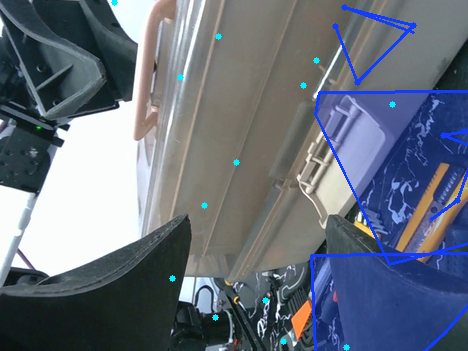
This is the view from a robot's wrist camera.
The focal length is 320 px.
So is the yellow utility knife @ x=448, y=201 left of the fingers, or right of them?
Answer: right
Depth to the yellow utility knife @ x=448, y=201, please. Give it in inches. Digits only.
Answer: 9.5
